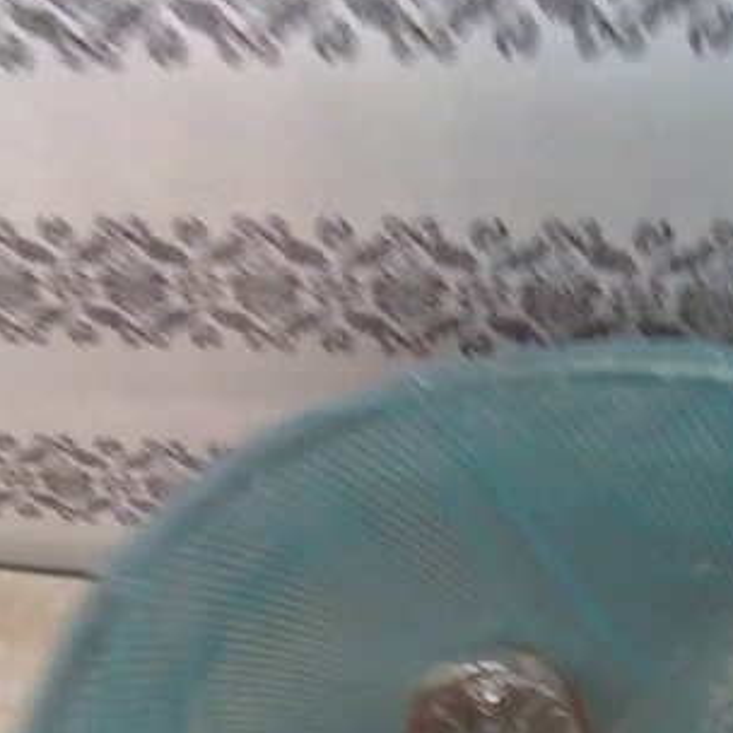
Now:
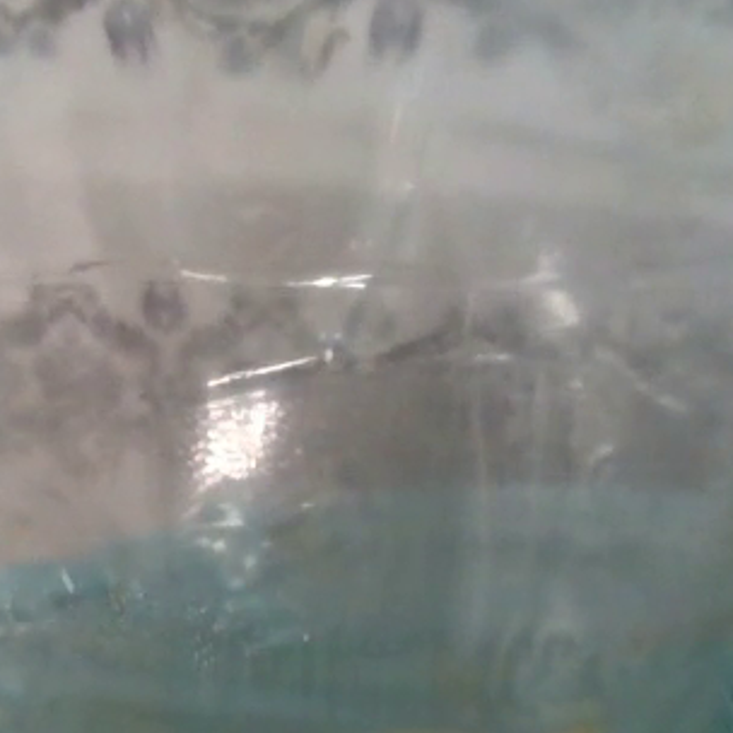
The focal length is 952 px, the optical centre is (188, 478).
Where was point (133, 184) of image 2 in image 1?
[323, 148]
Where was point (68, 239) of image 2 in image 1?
[272, 187]
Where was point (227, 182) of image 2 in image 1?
[391, 144]
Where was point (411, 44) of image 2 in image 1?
[525, 48]
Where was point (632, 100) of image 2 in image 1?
[679, 79]
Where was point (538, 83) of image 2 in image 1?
[614, 70]
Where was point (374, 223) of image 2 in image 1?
[495, 168]
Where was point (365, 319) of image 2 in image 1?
[484, 235]
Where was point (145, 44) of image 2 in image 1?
[339, 54]
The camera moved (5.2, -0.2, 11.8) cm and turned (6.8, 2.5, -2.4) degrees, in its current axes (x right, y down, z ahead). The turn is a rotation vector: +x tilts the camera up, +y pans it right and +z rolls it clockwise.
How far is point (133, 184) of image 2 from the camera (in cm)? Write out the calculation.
In image 1: (323, 148)
Lens distortion: small
Corrected for the turn = (323, 148) rotated by (-6.8, -2.5, 2.4) degrees = (288, 276)
Parallax in x = 288 - 133 = 155 px
Pixels from centre = 288 - 188 = 100 px
Depth = (focal length · move right - pixels from centre · move ahead) / parallax = (952 · 5.2 - 100 · 11.8) / 155 = (4950.4 - 1180) / 155 = 3770.4 / 155 = 24.3 cm
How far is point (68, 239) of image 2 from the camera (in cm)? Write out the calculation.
In image 1: (272, 187)
Lens distortion: small
Corrected for the turn = (272, 187) rotated by (-6.8, -2.5, 2.4) degrees = (238, 310)
Parallax in x = 238 - 68 = 170 px
Pixels from centre = 238 - 188 = 50 px
Depth = (focal length · move right - pixels from centre · move ahead) / parallax = (952 · 5.2 - 50 · 11.8) / 170 = (4950.4 - 590) / 170 = 4360.4 / 170 = 25.6 cm
